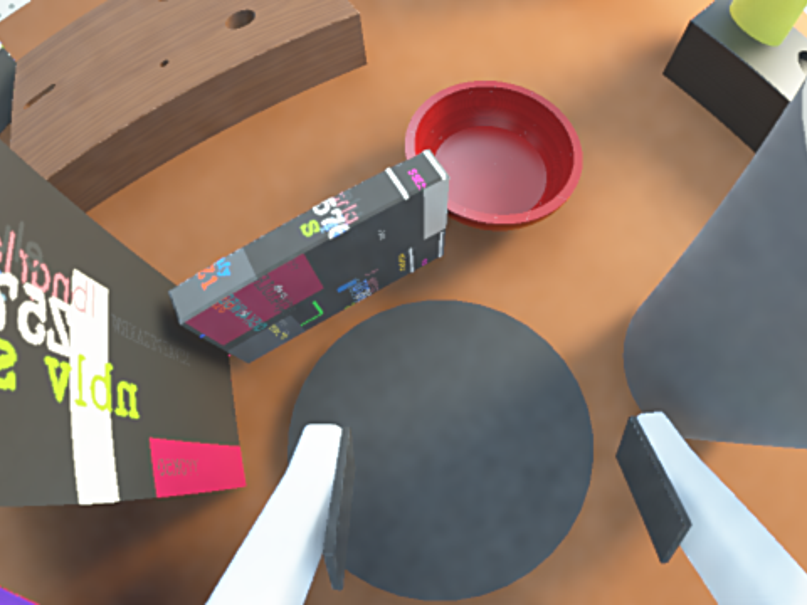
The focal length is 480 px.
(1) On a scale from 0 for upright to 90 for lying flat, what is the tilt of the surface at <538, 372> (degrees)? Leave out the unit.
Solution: 90
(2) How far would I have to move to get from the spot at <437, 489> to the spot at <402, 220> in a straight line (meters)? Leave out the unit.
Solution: 0.08
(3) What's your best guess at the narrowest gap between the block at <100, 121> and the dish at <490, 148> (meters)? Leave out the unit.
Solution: 0.05
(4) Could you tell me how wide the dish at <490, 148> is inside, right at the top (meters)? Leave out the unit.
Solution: 0.06
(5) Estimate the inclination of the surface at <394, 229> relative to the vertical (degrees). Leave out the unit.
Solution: 0
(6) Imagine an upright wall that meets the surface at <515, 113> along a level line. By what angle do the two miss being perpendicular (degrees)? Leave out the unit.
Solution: 65
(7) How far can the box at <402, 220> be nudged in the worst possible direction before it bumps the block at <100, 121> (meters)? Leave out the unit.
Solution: 0.09
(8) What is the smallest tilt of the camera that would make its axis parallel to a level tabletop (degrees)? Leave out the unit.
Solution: 72
